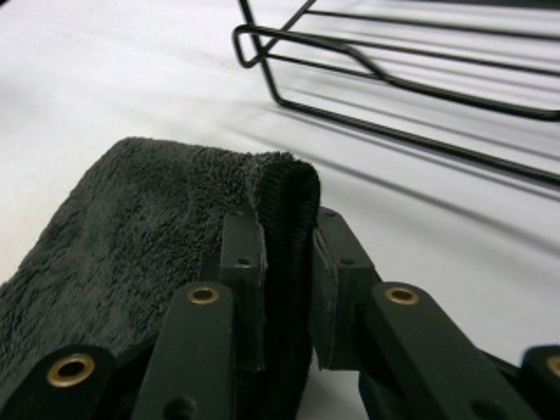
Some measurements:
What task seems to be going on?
Gripping a cloth
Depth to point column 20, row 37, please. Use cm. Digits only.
37.5
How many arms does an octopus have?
Eight
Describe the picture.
A black two-fingered gripper pinches the edge of a fluffy dark grey cloth on a white surface, with a black wire rack nearby.
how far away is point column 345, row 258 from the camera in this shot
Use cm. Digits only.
8.0
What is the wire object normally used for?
Holding or organizing items
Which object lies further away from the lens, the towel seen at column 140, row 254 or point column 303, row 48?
point column 303, row 48
